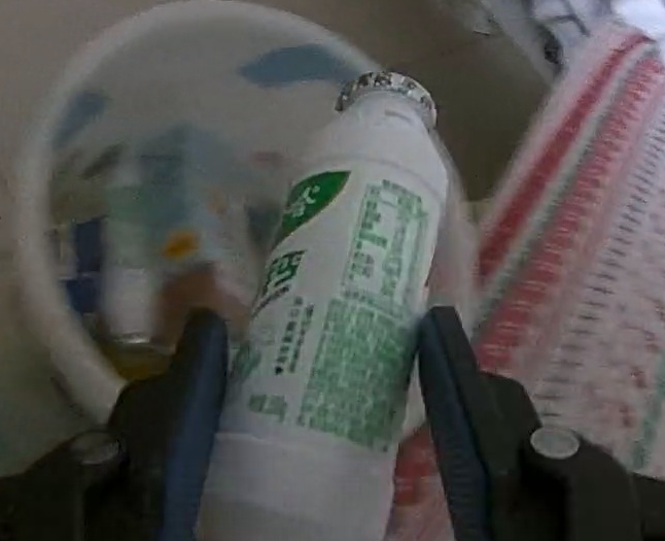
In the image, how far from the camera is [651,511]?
7.1 centimetres

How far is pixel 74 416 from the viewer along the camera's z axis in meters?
0.323

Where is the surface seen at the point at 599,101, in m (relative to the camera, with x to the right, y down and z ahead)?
(0.173, -0.104, 0.372)

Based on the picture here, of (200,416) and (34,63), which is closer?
(200,416)

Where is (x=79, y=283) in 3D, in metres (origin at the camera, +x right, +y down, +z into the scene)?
(-0.108, 0.008, 0.257)

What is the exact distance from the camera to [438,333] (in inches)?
4.36

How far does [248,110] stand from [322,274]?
7.89 inches

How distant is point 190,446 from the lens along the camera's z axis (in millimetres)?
88

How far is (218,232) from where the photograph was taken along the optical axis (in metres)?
0.277

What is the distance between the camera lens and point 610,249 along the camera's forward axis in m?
0.332

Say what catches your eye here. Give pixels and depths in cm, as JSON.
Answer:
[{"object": "white bottle", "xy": [327, 335], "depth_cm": 11.2}, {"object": "striped rug", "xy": [605, 263], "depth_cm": 32.5}, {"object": "white bin", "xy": [60, 160], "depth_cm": 19.1}]

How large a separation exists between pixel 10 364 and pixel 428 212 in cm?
26.9

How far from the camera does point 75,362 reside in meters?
0.172

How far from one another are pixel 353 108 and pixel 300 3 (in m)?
0.596

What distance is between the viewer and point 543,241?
300 mm

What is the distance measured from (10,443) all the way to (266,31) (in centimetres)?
25.9

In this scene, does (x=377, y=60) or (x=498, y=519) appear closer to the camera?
(x=498, y=519)
